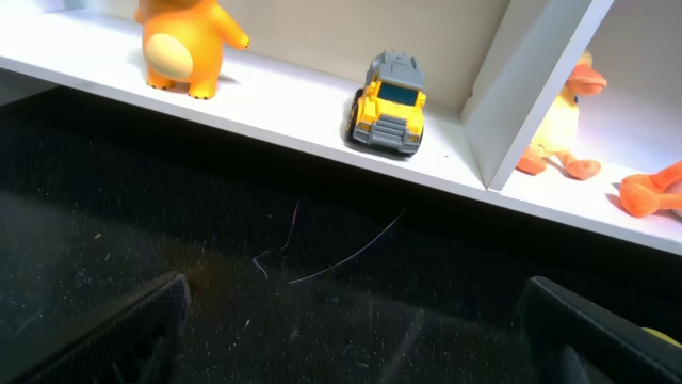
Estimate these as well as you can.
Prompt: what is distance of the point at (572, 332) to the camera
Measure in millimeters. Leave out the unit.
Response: 75

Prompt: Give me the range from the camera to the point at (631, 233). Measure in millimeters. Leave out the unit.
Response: 301

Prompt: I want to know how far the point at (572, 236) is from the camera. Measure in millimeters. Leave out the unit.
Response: 438

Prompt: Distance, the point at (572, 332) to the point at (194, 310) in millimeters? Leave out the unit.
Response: 237

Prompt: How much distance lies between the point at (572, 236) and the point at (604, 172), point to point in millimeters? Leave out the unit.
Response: 94

